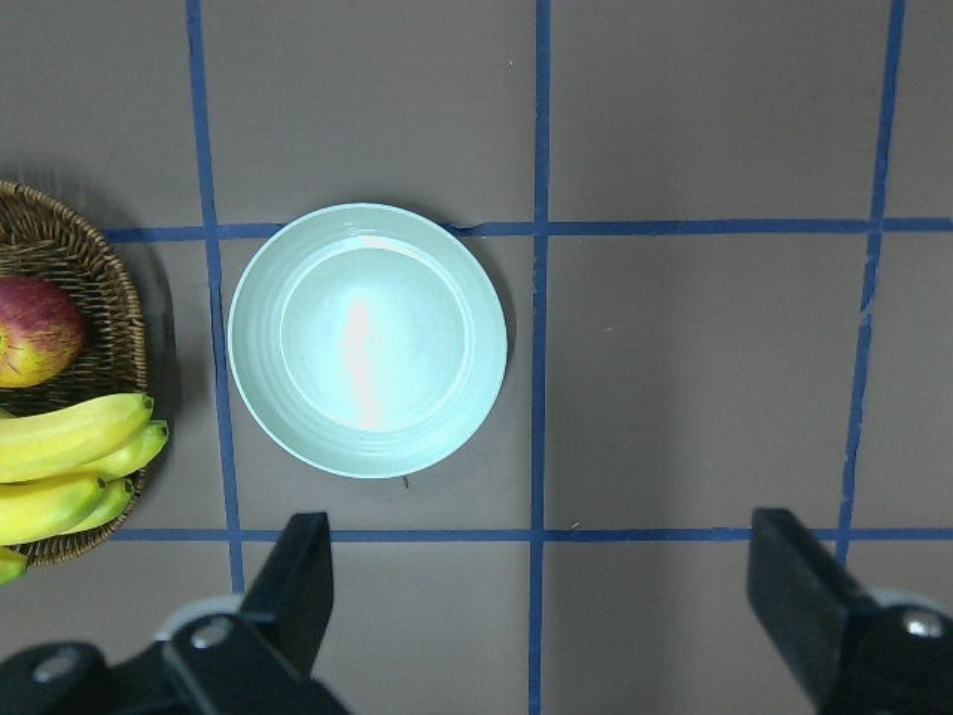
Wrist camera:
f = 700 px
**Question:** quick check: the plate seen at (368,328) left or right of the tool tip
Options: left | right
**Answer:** left

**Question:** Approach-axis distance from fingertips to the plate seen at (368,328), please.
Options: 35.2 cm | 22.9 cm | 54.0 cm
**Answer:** 35.2 cm

